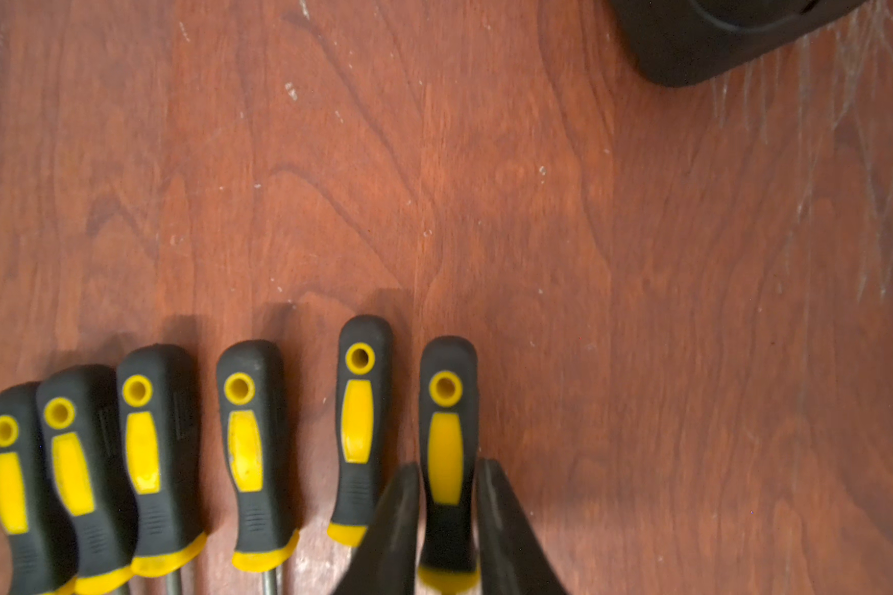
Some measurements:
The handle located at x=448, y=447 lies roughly 1.6 cm from the fingertips.
